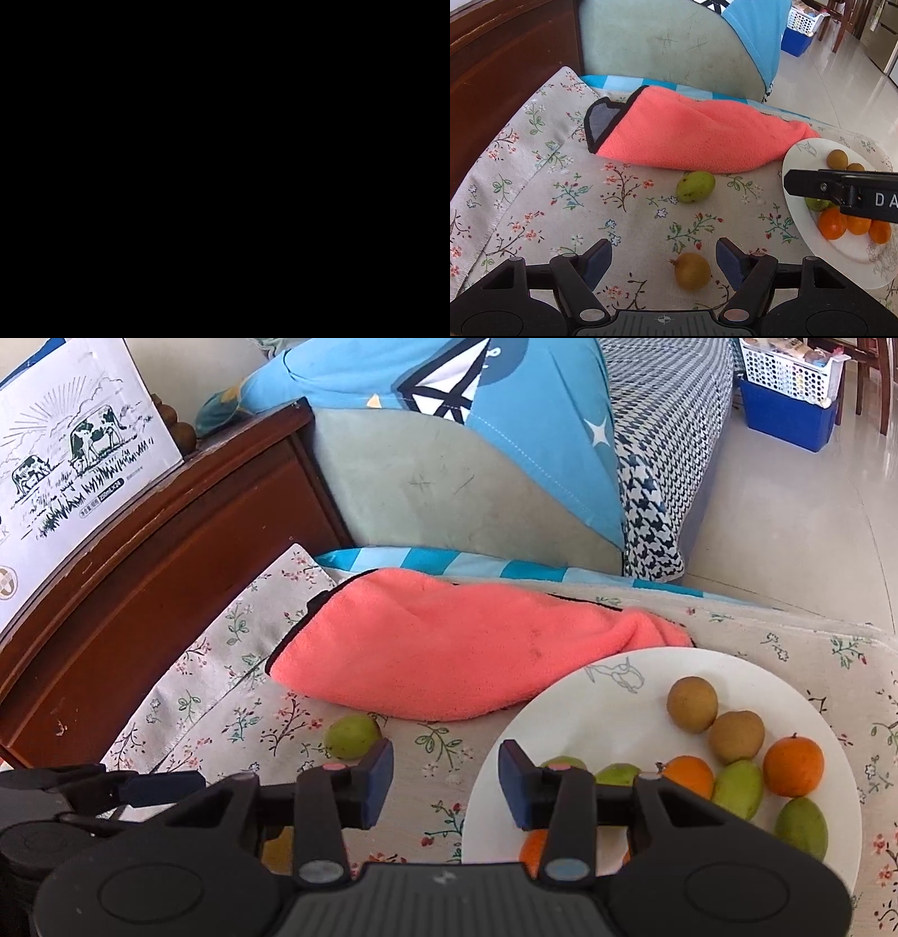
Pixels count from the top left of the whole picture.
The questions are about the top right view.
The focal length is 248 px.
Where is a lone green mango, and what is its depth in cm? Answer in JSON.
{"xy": [695, 186], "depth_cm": 21.6}
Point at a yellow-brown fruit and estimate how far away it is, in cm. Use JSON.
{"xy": [692, 271], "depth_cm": 16.8}
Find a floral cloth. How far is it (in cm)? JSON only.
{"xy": [539, 193], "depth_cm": 22.4}
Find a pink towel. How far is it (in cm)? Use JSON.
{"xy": [697, 134], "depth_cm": 25.2}
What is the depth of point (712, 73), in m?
0.350
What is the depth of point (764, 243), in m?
0.206
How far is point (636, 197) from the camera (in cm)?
22.7
